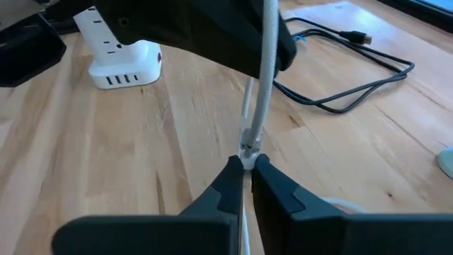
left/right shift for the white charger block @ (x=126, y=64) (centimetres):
left: 13.6
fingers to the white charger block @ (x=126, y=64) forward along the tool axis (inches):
7.8
